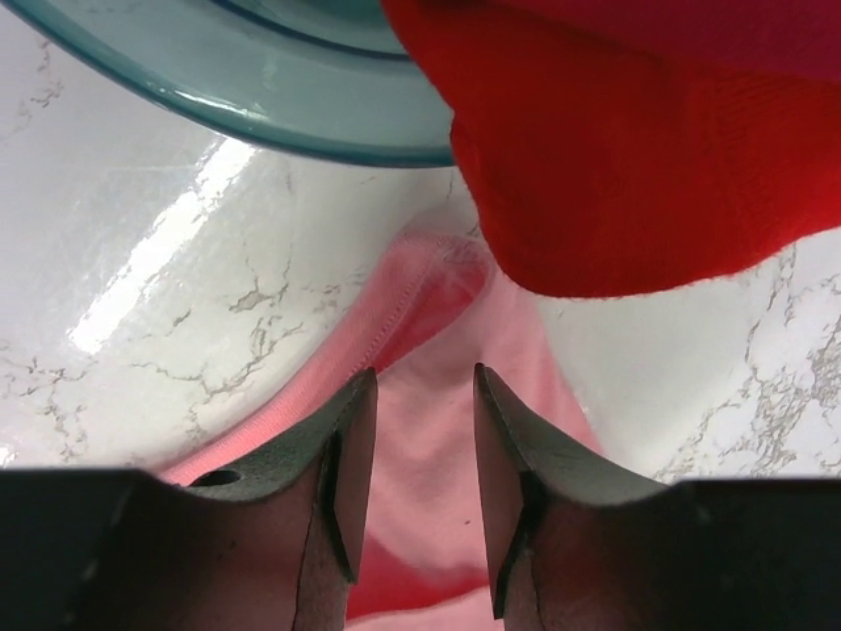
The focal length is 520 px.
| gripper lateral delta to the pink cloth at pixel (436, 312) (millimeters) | right 5 |
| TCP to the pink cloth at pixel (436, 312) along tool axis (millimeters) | 27 |
